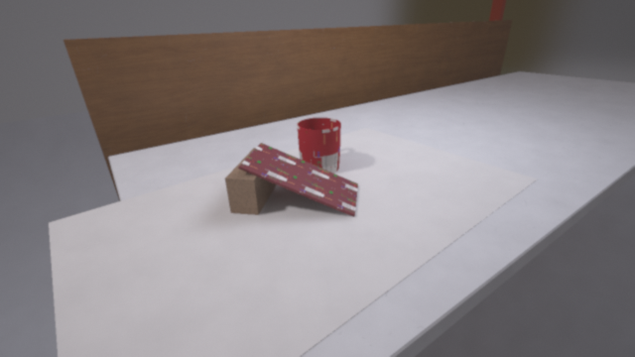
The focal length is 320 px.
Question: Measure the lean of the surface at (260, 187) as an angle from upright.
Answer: 0°.

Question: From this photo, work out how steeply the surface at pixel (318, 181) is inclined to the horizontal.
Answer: 23°.

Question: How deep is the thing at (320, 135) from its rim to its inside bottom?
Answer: 8.5 centimetres.

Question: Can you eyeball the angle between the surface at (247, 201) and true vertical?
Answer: 0°.

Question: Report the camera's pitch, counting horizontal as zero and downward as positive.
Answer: 26°.

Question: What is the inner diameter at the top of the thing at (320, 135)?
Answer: 7.8 centimetres.

